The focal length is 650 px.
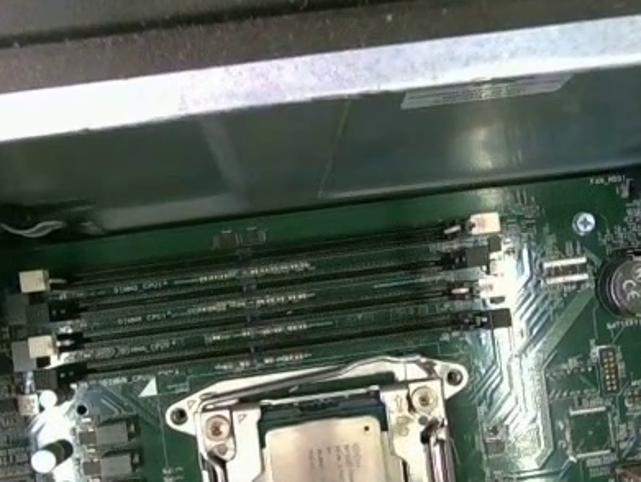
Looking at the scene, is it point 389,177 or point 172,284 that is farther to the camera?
point 172,284

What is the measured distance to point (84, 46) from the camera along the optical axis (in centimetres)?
7.2

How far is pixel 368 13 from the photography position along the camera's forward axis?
0.245 feet

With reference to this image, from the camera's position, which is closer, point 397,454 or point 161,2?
point 161,2

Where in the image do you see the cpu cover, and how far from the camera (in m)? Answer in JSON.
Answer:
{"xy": [430, 472], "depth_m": 0.210}

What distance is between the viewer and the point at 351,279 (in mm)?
219

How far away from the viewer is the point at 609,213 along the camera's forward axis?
229 millimetres

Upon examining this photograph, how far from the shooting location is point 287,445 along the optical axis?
20.6 centimetres

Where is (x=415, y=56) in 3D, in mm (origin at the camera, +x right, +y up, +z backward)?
(11, 20, -75)

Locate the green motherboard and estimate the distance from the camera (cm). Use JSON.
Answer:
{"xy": [574, 450], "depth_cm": 21.9}

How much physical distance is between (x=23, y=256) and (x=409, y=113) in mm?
147

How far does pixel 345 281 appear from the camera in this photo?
219mm

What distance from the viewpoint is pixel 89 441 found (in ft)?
0.688

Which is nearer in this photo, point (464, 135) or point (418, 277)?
point (464, 135)

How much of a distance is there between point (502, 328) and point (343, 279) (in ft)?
0.188

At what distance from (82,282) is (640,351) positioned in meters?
0.193

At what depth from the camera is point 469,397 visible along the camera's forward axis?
0.718 feet

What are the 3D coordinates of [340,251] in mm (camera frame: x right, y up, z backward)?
(7, -4, -220)

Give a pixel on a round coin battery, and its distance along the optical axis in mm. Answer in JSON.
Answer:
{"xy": [635, 284], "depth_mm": 220}

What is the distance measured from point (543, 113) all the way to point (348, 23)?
0.278 feet
